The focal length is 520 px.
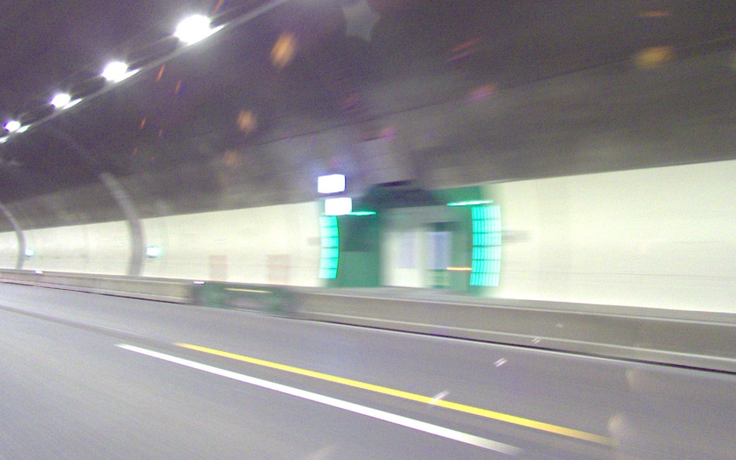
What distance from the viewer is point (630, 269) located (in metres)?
11.4

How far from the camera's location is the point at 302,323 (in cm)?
1168

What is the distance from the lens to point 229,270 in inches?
861

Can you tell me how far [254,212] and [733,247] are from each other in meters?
15.6

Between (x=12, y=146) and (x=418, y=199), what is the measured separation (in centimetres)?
2297

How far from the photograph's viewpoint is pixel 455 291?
610 inches

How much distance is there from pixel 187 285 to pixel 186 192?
13.8ft

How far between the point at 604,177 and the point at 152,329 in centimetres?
1049

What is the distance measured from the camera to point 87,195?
28778 mm

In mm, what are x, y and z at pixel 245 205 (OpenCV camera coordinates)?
(-4824, -948, 20477)

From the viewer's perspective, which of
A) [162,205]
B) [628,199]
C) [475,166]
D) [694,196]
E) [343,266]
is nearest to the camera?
[694,196]

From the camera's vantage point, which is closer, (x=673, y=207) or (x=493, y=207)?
(x=673, y=207)

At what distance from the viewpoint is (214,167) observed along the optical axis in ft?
66.5

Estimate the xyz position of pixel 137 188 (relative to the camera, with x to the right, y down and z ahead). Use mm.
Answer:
(-10911, -1934, 24772)

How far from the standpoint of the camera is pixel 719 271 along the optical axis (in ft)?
33.6

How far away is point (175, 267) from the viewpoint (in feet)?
81.7

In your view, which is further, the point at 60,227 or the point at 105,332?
the point at 60,227

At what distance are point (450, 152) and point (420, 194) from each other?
1740 mm

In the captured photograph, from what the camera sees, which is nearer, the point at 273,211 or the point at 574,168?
the point at 574,168

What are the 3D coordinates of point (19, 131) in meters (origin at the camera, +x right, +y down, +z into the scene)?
(-16.51, -4.54, 24.91)

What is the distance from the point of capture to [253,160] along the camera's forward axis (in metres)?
18.6

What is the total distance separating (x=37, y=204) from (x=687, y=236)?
36.6 meters

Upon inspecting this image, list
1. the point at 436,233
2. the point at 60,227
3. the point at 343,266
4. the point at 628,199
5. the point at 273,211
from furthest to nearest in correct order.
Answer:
the point at 60,227, the point at 273,211, the point at 343,266, the point at 436,233, the point at 628,199
